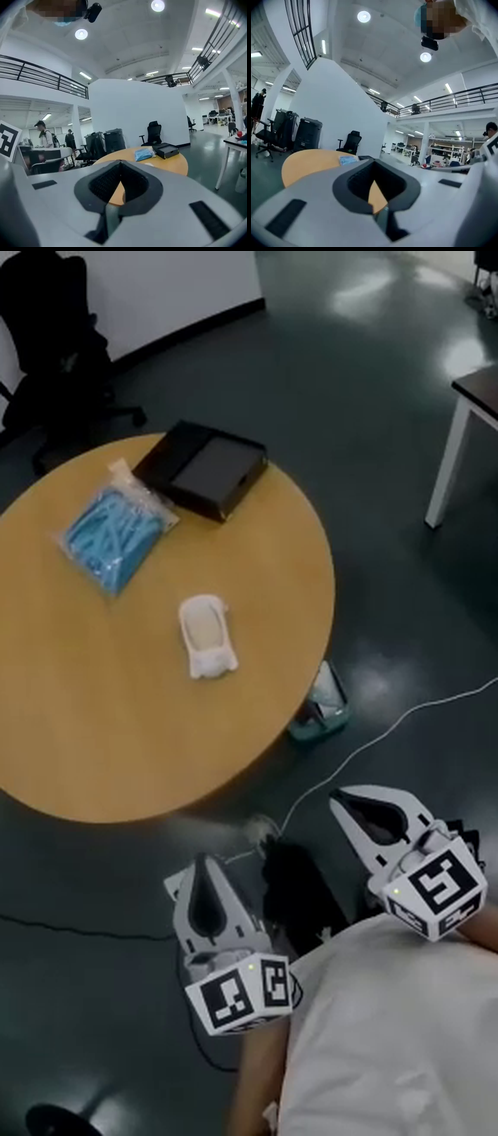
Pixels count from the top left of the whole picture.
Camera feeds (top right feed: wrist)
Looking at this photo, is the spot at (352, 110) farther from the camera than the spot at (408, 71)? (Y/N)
N
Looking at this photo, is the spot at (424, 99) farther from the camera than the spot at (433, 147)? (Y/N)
Y
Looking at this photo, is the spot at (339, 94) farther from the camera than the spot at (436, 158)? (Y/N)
Y
